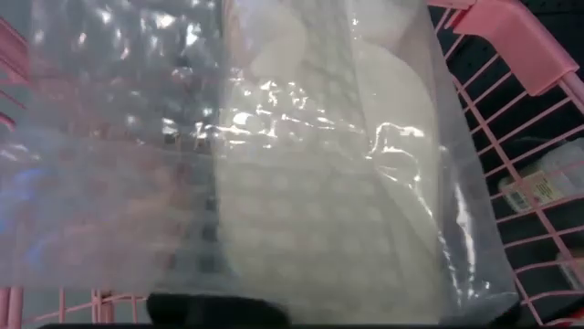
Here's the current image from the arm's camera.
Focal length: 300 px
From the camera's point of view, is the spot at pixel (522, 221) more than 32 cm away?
yes
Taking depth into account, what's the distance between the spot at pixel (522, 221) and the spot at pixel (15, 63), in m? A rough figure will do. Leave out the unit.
0.55
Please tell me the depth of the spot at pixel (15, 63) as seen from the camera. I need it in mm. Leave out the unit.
209
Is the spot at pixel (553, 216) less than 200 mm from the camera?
no
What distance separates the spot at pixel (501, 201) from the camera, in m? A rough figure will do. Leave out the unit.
0.41
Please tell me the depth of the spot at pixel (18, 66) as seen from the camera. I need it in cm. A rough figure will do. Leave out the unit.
21
